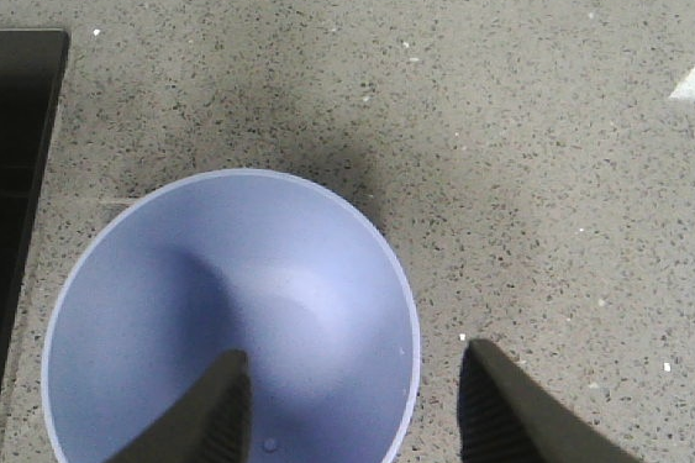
Along the gripper's pointing direction, the light blue bowl near (256, 262) lies ahead of the fingertips by 6.8 inches.
In the photo, the light blue bowl near (256, 262) is found to the left of the gripper.
